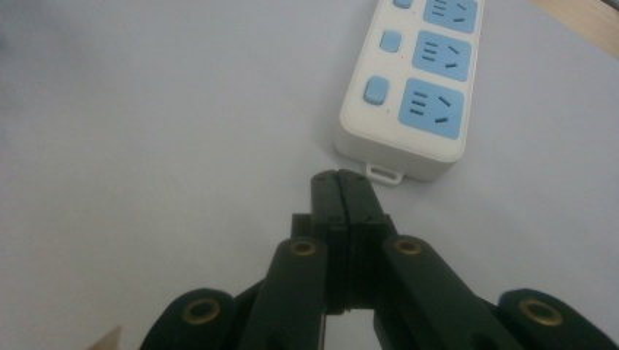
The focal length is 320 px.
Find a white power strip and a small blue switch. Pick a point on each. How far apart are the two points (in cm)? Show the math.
White power strip: at (406, 101), depth ≈ 18.1 cm
Small blue switch: at (377, 88), depth ≈ 18.3 cm
Gap in the image plane ≈ 1.8 cm
Depth gap = 18.3 − 18.1 = 0.2 cm
Straight-line distance = √(gap in the image plane² + depth gap²) = √(1.8² + 0.2²) = 1.8 cm
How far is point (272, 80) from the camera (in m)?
0.22
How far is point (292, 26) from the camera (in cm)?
24.0
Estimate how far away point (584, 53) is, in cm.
25.2
